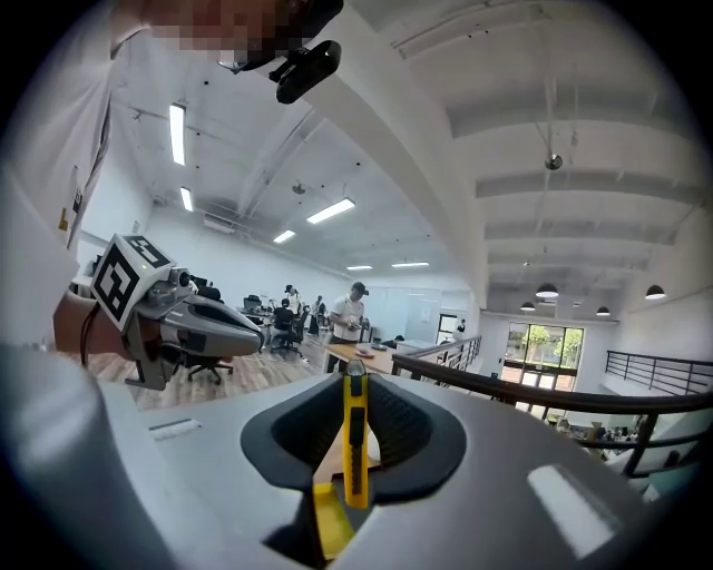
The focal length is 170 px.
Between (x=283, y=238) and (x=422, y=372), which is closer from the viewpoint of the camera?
(x=422, y=372)

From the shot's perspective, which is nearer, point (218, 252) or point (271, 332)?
point (271, 332)

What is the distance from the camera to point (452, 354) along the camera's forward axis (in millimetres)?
2172

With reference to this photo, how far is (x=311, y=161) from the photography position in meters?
2.532

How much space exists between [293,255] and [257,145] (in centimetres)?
390.7

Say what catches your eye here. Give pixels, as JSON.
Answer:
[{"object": "utility knife", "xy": [353, 444]}]

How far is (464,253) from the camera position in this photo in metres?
1.922

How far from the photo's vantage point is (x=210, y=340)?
0.131 m

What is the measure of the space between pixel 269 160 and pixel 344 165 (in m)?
1.354

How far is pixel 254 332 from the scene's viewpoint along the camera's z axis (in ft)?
0.566

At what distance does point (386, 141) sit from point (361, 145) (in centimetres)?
14.3

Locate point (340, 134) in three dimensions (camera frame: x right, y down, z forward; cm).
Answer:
(-22.1, -224.2, 193.2)

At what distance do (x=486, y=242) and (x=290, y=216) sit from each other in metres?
5.590

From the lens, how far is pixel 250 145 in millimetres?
2012

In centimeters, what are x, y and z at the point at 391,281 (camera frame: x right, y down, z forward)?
(132.5, -27.4, 611.2)

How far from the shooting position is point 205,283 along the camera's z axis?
391.9 cm

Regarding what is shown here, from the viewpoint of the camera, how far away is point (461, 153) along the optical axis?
6.181ft

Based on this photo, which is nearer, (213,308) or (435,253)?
(213,308)
